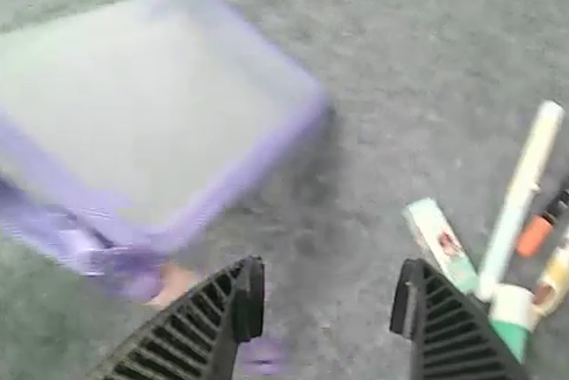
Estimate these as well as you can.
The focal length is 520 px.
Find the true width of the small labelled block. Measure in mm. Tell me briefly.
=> In reality, the small labelled block is 20 mm wide.
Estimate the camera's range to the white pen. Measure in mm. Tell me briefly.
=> The range from the camera to the white pen is 331 mm.
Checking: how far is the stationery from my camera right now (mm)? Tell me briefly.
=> Seen from the camera, the stationery lies at a depth of 328 mm.
